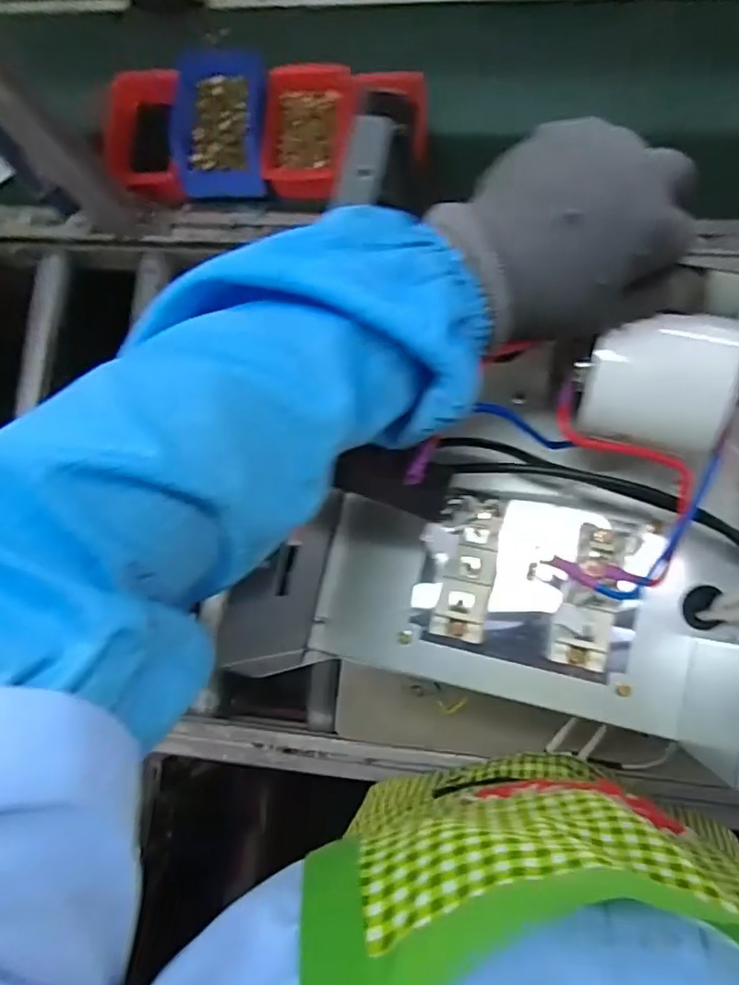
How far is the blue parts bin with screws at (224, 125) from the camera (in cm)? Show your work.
Opposite edges: (216, 49), (218, 201)
Real span ~ 19.0 cm
Apparent span = sqrt((218 - 216)**2 + (201 - 49)**2) = 152 px
Focal length ~ 620 px
Distance = focal length * real span / apparent span = 620 * 19.0 / 152 = 77.5 cm
